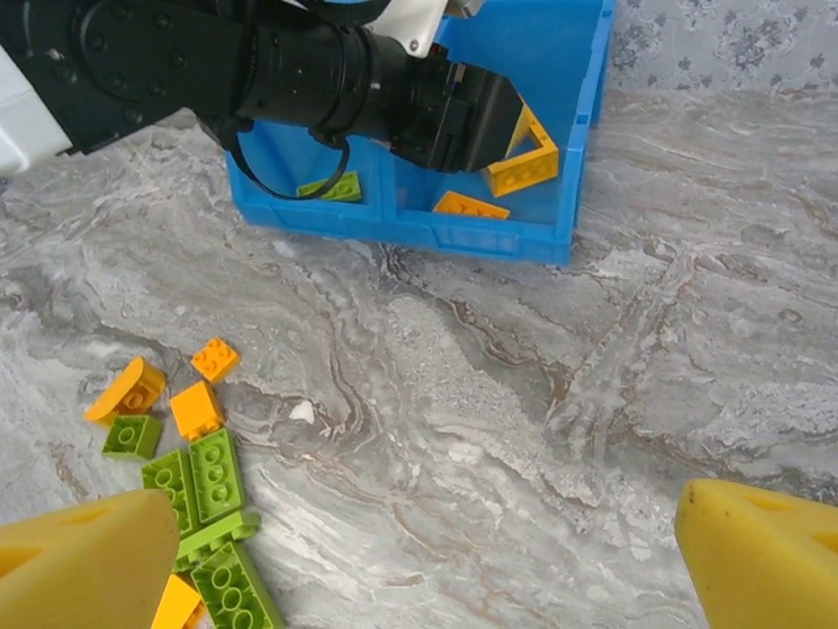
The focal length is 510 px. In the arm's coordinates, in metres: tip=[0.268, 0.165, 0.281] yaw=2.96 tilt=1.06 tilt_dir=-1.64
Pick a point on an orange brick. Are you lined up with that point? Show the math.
Orange brick: at (197, 409)
Where the gripper would land, going straight down: (513, 617)
Error right in the image: about -0.235 m
Error up in the image: about 0.149 m
Image right, in the arm's axes = (cos(yaw), sin(yaw)) = (cos(2.96), sin(2.96)) = (-0.984, 0.181)
Image up, in the arm's axes = (-sin(yaw), cos(yaw)) = (-0.181, -0.984)
Move = error right * image right + error up * image up = -0.235 * (-0.984, 0.181) + 0.149 * (-0.181, -0.984) = (0.204, -0.189) m
Target = tip + move = (0.268, 0.165) + (0.204, -0.189) = (0.472, -0.024) m
Distance to move = sqrt(0.204^2 + (-0.189)^2) = 0.278 m
Lined up (within 0.02 m)? 0.278 >= 0.02, so no
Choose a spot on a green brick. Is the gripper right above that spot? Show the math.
Green brick: at (231, 589)
Where the gripper would land, going straight down: (513, 617)
Error right in the image: about -0.176 m
Error up in the image: about 0.018 m
Image right, in the arm's axes = (cos(yaw), sin(yaw)) = (cos(2.96), sin(2.96)) = (-0.984, 0.181)
Image up, in the arm's axes = (-sin(yaw), cos(yaw)) = (-0.181, -0.984)
Move = error right * image right + error up * image up = -0.176 * (-0.984, 0.181) + 0.018 * (-0.181, -0.984) = (0.170, -0.050) m
Target = tip + move = (0.268, 0.165) + (0.170, -0.050) = (0.438, 0.115) m
Distance to move = sqrt(0.170^2 + (-0.050)^2) = 0.177 m
Lined up (within 0.02 m)? 0.177 >= 0.02, so no
